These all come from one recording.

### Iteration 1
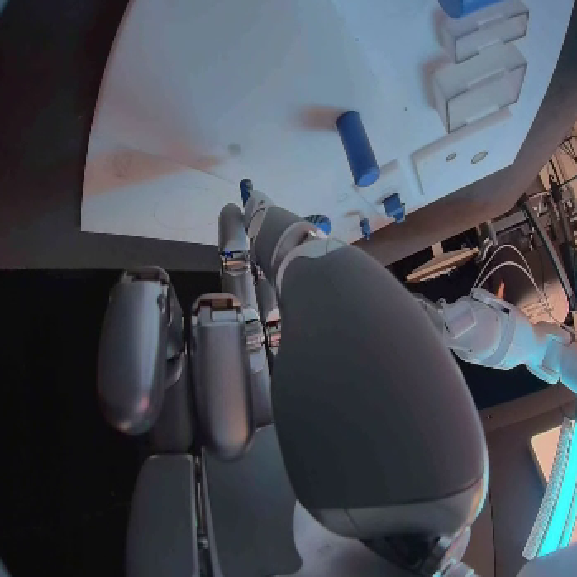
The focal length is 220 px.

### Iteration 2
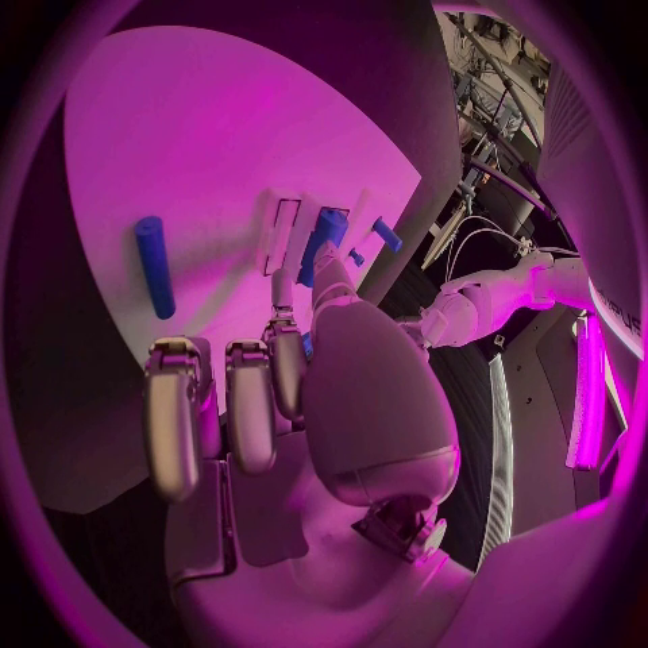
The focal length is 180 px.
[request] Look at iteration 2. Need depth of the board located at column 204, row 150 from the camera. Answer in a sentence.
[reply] The distance between the lens and the board located at column 204, row 150 is 6.3 cm.
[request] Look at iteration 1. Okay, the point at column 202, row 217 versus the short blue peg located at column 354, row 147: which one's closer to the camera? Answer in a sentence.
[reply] For the point at column 202, row 217 versus the short blue peg located at column 354, row 147, closer to the camera is the short blue peg located at column 354, row 147.
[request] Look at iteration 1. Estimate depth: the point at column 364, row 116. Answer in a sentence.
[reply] The point at column 364, row 116 has a depth from the camera of 13.7 cm.
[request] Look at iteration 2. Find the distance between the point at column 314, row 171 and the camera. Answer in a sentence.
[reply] The camera sees the point at column 314, row 171 at a depth of 11.7 cm.
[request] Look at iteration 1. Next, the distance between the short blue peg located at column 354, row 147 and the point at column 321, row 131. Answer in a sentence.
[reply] In the real scene, the short blue peg located at column 354, row 147 and the point at column 321, row 131 are separated by 4.0 cm, point to point.
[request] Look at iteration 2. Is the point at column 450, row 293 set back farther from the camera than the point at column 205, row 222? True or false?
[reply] true
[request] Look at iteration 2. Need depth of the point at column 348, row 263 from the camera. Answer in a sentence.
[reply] The point at column 348, row 263 sits 25.8 cm from the camera.
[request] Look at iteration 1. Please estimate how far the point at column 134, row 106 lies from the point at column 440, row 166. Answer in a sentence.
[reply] The distance separating the point at column 134, row 106 and the point at column 440, row 166 is roughly 27.6 cm.
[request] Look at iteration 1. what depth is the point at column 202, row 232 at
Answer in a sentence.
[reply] Measured from the camera, the point at column 202, row 232 is 23.9 cm away.
